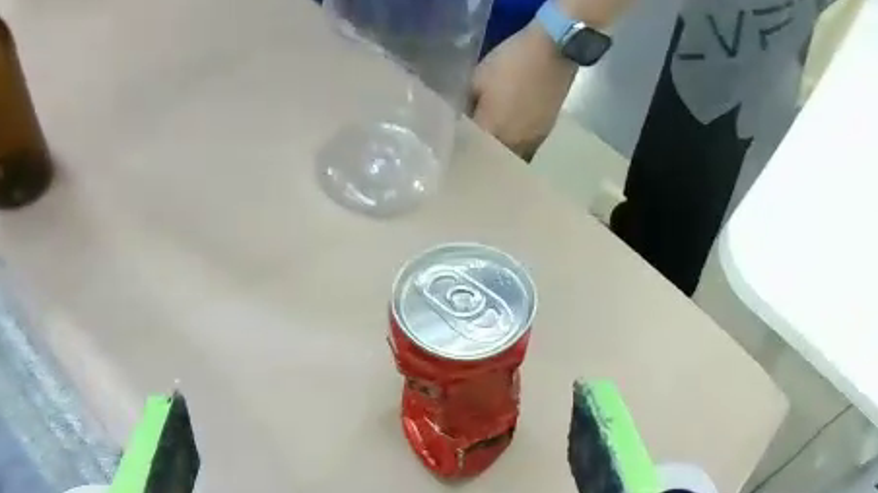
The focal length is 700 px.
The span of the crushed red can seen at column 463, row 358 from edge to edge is 46 mm.
